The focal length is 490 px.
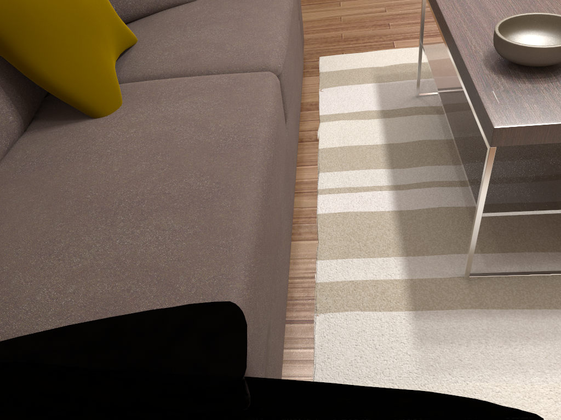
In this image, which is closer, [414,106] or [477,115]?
[477,115]

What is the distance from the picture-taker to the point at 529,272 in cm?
147

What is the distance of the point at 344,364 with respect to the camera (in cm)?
134

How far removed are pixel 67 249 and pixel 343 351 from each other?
0.79m

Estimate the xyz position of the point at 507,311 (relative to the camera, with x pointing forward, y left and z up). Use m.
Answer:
(1.39, -0.65, -0.29)

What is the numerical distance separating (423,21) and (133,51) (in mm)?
1193

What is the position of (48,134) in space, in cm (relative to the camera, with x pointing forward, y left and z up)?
(135, 65, 21)

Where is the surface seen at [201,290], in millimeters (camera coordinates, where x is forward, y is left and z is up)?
(887, 145, -148)

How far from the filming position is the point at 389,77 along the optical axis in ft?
8.06

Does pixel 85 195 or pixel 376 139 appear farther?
pixel 376 139

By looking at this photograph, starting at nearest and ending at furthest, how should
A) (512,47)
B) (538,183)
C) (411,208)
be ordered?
(512,47) → (538,183) → (411,208)

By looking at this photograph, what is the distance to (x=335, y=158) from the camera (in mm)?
2029

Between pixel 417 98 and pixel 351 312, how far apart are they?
1.25 m

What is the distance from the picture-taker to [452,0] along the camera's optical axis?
5.57 ft

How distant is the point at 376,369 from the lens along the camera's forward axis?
1.32m

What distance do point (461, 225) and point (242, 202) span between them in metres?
0.93

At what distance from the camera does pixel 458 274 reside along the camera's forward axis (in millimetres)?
1511

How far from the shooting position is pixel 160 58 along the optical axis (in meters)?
1.65

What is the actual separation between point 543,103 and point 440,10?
25.6 inches

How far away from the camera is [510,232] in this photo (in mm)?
1612

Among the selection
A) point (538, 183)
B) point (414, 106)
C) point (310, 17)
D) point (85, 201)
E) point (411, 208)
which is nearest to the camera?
point (85, 201)

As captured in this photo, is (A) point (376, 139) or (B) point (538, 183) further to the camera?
(A) point (376, 139)

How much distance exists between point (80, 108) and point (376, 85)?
1.53 meters
